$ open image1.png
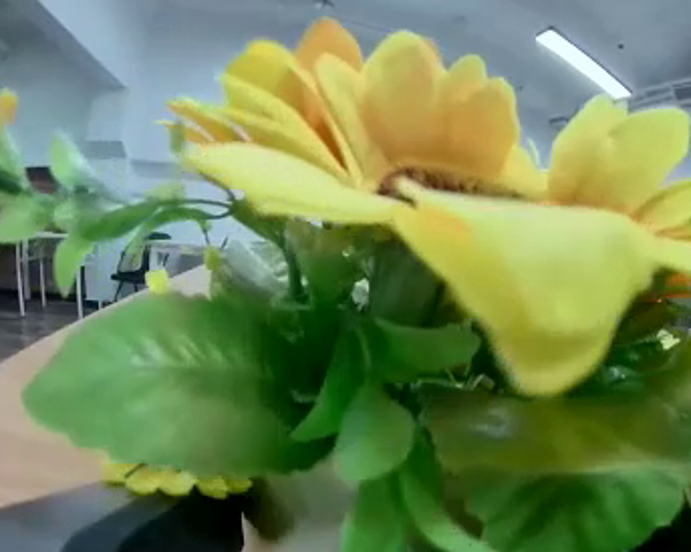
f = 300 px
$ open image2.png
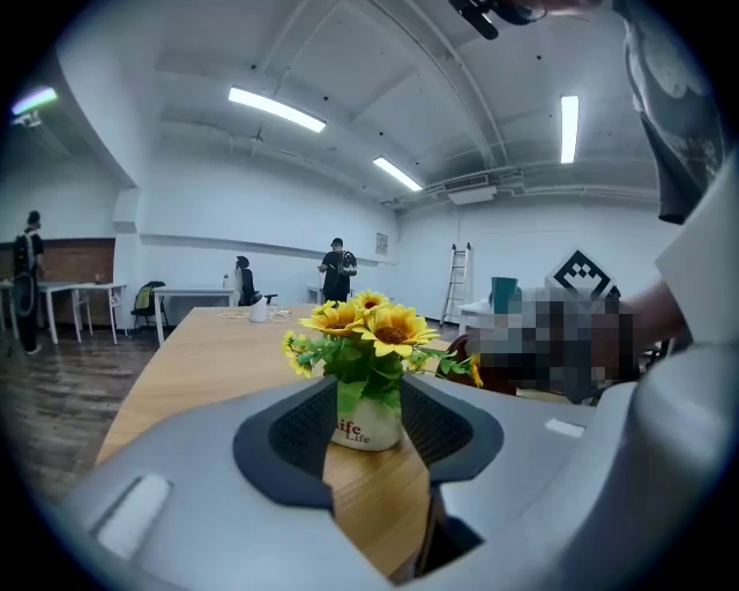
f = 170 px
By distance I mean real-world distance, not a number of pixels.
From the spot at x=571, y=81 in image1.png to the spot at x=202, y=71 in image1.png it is 13.3 feet.
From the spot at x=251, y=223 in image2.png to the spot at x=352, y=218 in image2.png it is 7.2 feet.
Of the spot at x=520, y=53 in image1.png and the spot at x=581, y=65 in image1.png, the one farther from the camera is the spot at x=520, y=53 in image1.png.
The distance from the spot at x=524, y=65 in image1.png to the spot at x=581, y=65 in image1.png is 3.3 feet.
